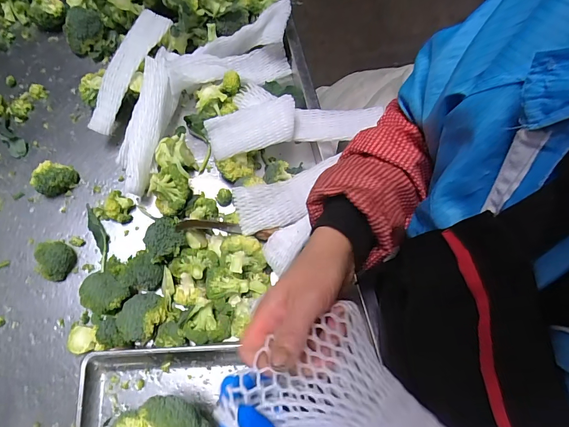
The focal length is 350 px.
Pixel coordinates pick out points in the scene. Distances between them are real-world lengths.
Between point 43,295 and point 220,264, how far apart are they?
0.283 m

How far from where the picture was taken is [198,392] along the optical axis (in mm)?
387

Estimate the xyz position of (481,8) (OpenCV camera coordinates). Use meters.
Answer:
(0.155, -0.164, 0.299)

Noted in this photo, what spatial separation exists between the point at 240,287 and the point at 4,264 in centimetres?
38.8

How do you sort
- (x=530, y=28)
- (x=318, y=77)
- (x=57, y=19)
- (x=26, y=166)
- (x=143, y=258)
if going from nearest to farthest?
(x=530, y=28), (x=143, y=258), (x=26, y=166), (x=57, y=19), (x=318, y=77)

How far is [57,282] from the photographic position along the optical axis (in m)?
0.519

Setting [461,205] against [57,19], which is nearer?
[461,205]

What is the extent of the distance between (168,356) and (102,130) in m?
0.380

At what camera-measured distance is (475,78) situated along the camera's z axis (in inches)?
10.15

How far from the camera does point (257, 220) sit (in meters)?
0.512

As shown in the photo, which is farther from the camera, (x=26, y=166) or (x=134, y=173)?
(x=26, y=166)

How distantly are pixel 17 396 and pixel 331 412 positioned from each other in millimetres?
487

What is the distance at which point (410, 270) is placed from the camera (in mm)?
477

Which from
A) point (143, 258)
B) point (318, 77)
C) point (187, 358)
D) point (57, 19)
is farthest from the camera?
point (318, 77)

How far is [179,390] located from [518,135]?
0.390 meters

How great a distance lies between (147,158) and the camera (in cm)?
53.3

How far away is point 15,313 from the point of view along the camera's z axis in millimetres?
498

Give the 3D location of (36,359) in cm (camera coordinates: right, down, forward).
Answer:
(-36.7, 21.6, 48.1)

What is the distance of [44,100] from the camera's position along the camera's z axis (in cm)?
61.5

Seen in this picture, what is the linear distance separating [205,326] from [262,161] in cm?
29.0

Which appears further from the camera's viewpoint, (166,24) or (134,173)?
(166,24)

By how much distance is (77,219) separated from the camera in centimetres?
55.3

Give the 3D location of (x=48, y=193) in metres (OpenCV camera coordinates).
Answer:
(-0.392, -0.033, 0.543)
